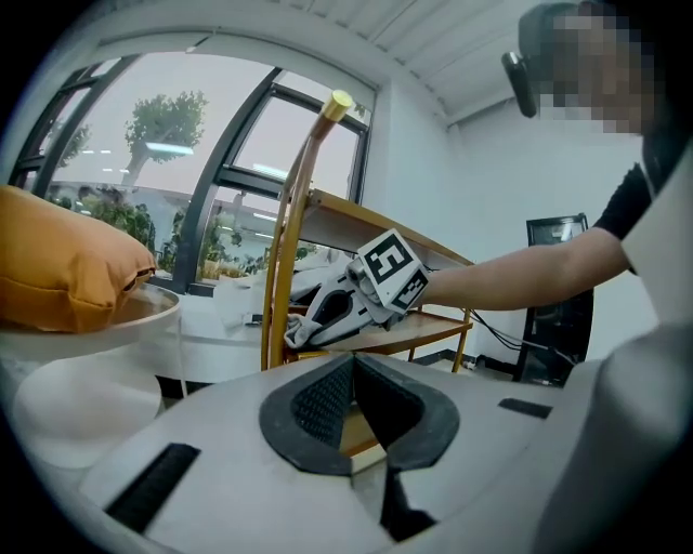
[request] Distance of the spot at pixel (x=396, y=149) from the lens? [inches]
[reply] 37.0in
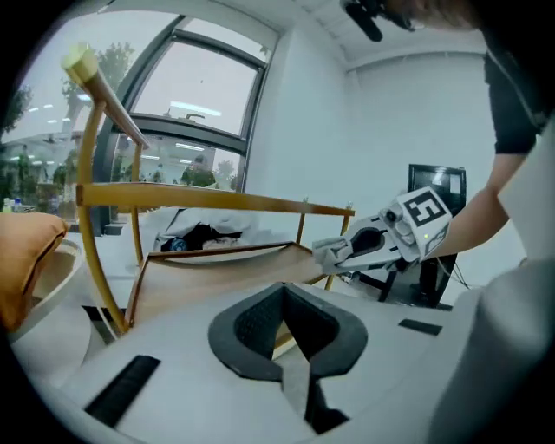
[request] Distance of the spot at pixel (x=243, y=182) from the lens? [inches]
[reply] 34.6in
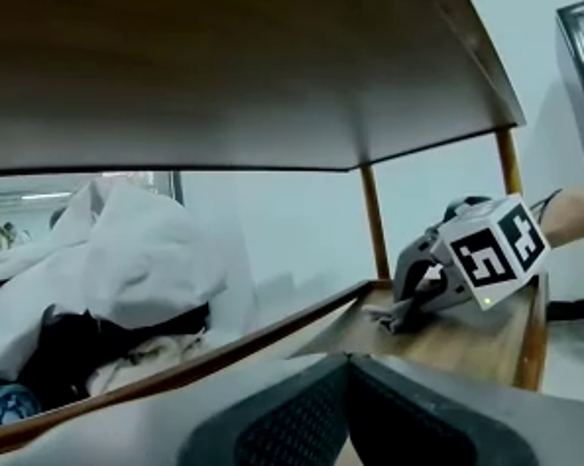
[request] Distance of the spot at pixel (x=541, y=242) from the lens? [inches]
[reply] 8.5in
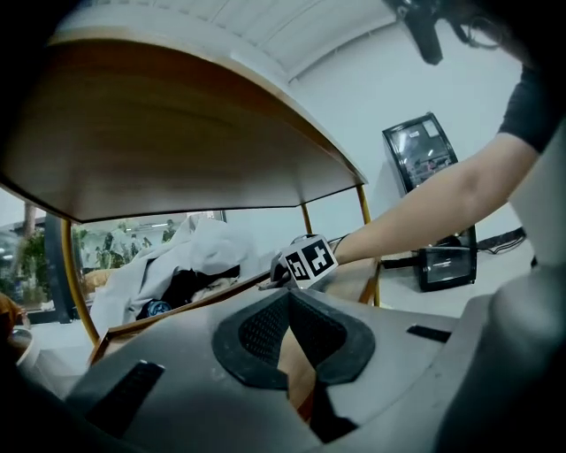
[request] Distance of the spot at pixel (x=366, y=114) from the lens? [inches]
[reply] 38.4in
